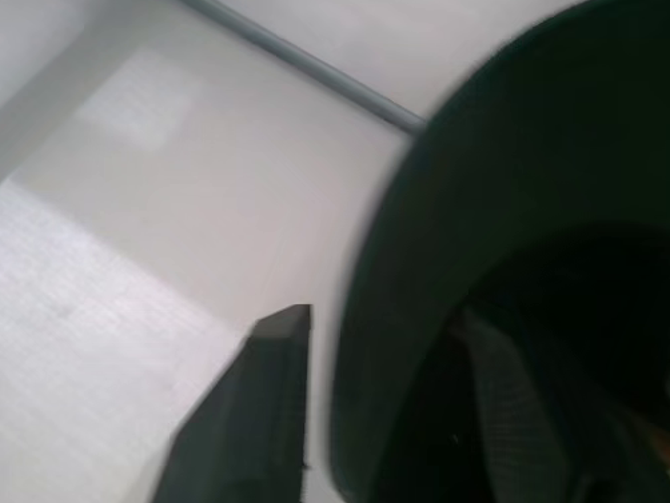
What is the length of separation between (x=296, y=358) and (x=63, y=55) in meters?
0.877

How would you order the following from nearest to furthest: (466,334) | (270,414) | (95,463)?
(270,414), (466,334), (95,463)

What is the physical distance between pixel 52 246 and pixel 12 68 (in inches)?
11.55

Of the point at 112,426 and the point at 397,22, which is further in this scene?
the point at 397,22

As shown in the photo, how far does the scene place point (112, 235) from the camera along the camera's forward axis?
2.298 feet

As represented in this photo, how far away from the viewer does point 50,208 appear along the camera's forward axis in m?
0.701

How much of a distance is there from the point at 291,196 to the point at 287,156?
6.6 centimetres

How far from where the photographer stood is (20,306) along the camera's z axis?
64.5cm

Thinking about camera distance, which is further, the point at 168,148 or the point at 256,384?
the point at 168,148

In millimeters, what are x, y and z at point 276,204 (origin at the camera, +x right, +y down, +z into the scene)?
(-81, -65, 750)

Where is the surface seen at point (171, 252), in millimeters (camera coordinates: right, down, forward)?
(-216, 2, 702)

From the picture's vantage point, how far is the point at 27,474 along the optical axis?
577 mm

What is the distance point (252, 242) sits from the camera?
724mm

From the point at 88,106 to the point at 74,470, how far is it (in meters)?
0.497

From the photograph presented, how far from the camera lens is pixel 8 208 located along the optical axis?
69.2 centimetres

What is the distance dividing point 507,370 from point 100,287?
2.217ft

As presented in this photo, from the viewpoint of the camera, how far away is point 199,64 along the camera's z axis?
0.820 meters

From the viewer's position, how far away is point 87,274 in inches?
26.53

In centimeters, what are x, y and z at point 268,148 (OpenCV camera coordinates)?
(-9.6, -15.0, 78.1)

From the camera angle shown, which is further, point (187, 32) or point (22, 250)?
point (187, 32)

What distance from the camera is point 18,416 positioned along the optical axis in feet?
1.958

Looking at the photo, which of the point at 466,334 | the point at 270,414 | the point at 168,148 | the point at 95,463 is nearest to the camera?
the point at 270,414

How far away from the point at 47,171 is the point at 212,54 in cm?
30.2
